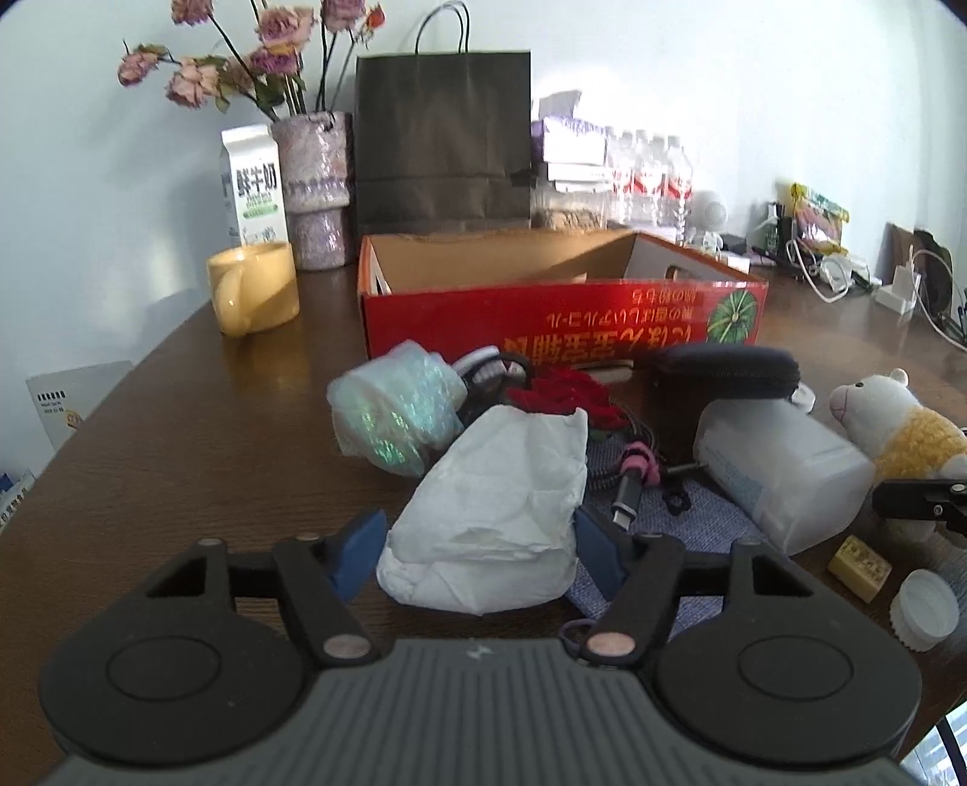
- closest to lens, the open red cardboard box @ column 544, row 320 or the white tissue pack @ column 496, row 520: white tissue pack
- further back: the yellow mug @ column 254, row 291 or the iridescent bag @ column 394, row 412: yellow mug
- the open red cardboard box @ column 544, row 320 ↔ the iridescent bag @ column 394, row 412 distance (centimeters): 14
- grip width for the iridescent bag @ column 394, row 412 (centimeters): 7
